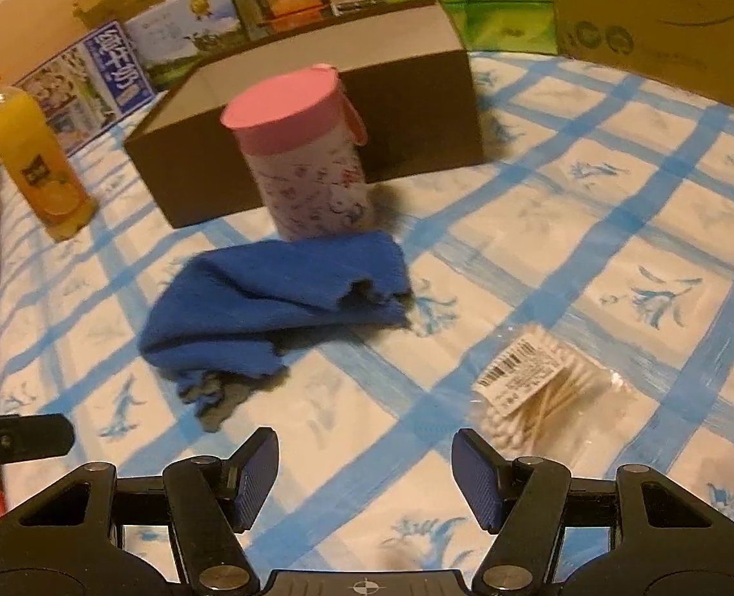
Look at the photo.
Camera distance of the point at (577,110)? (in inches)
18.3 in

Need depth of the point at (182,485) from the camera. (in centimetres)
8.2 cm

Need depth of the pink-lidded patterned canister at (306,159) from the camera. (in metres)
0.335 m

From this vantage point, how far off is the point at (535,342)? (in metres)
0.255 m

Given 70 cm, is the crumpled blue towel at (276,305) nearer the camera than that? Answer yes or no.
yes

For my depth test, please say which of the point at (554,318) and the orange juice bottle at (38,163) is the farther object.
the orange juice bottle at (38,163)

